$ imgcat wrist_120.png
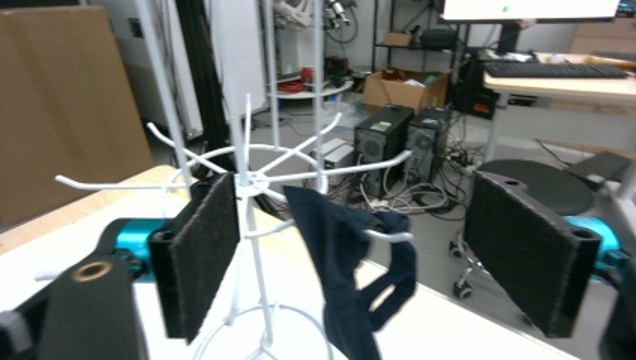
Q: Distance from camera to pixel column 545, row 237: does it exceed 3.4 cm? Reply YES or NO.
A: YES
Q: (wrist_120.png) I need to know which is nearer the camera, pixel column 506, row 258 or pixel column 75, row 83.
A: pixel column 506, row 258
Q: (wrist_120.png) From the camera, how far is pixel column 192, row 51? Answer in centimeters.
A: 120
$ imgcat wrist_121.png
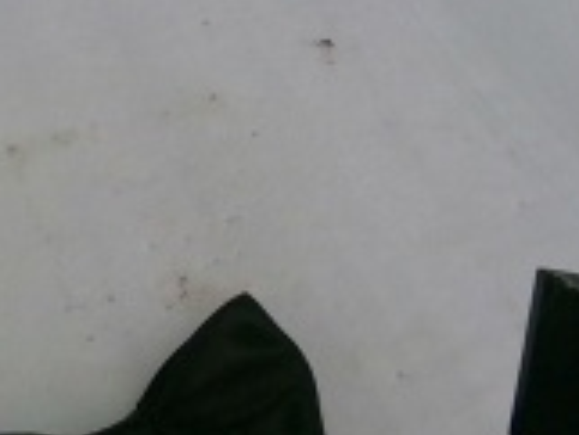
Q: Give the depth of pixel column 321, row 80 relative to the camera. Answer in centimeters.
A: 28
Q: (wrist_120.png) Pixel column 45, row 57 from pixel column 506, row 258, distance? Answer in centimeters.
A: 190
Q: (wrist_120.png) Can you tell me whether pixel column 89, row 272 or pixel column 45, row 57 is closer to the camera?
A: pixel column 89, row 272
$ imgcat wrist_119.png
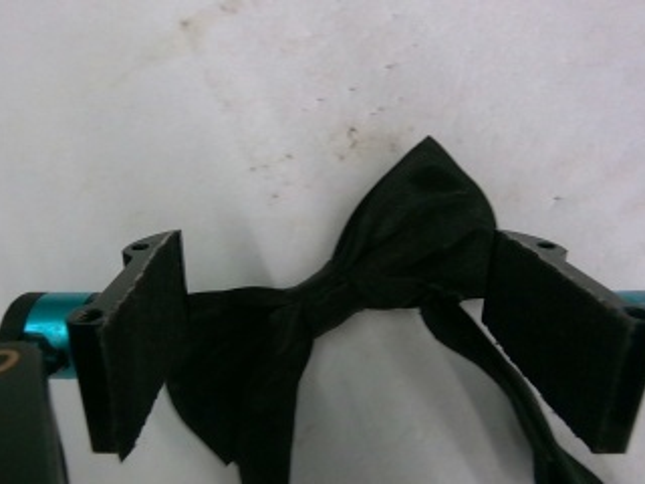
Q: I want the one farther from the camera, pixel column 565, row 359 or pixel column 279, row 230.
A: pixel column 279, row 230
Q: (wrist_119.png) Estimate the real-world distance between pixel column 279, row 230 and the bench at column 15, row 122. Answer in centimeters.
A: 10
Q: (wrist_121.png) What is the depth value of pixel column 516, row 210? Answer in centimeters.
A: 26
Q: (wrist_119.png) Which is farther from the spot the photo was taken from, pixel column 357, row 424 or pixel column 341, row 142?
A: pixel column 341, row 142
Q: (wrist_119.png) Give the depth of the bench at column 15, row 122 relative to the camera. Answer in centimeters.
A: 14
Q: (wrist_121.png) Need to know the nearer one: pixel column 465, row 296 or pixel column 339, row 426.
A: pixel column 339, row 426
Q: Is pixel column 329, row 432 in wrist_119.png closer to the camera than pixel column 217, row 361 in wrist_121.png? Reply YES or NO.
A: YES
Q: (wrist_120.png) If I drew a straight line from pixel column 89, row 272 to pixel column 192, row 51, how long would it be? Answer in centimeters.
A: 131
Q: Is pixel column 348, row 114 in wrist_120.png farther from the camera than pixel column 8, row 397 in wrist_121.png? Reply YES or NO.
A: YES
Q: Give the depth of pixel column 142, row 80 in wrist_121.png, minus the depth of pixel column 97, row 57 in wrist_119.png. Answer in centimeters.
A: 12
